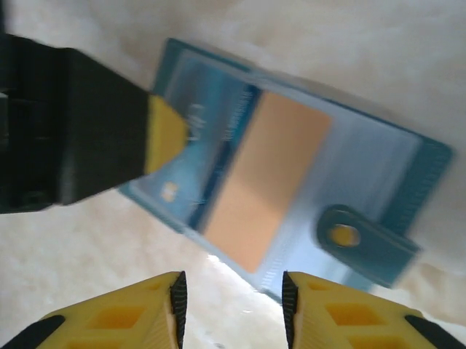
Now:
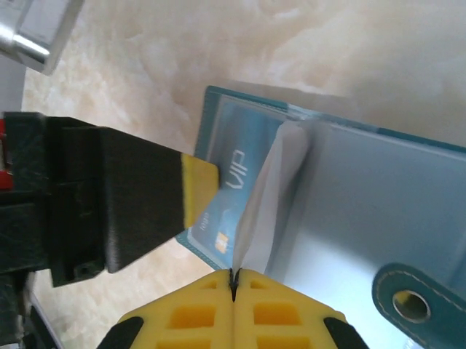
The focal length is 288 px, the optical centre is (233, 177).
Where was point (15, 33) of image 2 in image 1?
out of view
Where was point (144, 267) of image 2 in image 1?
[80, 220]
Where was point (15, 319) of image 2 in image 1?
moved
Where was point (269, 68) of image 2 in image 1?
[221, 27]
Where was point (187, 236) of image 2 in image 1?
[131, 187]
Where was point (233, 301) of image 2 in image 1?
on the gripper
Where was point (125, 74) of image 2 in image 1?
[69, 17]
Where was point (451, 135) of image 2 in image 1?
[362, 96]
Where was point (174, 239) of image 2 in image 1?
[117, 190]
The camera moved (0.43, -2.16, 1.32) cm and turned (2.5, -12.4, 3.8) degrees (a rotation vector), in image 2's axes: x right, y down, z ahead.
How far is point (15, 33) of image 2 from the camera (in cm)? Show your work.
In image 1: out of view, so can't triangulate
Estimated depth ≈ 9.2 cm
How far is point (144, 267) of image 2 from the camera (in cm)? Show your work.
In image 1: (80, 220)
Lens distortion: small
Without the rotation = (80, 220) rotated by (-2.5, 12.4, -3.8) degrees = (155, 236)
Disparity in y = 236 − 267 = -31 px
Pixels from centre = 236 − 177 = 59 px
Depth = (focal length × move down − pixels from centre × move ahead) / disparity = (288 × (-2.16) − 59 × 1.32) / (-31) = (-622.08 − 77.88) / (-31) = -699.96 / (-31) = 22.6 cm
